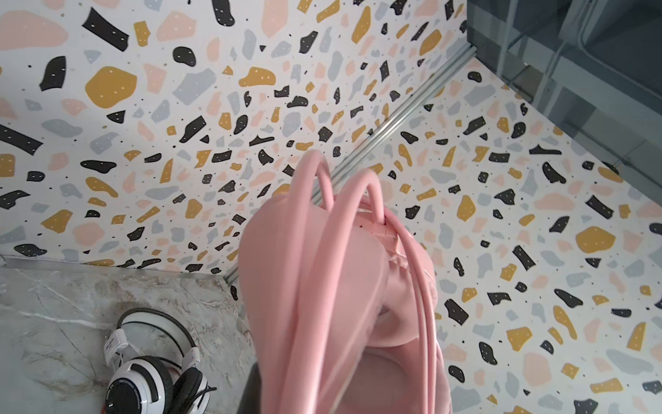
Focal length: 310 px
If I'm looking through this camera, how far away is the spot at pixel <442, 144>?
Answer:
About 89.6 centimeters.
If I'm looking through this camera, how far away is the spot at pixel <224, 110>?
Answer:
About 53.9 centimeters.
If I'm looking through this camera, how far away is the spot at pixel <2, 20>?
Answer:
About 27.3 centimeters.
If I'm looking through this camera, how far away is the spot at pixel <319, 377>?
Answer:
About 6.4 centimeters.
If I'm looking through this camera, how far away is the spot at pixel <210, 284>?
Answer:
About 85.5 centimeters.
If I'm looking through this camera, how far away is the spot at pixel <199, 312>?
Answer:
About 74.6 centimeters.
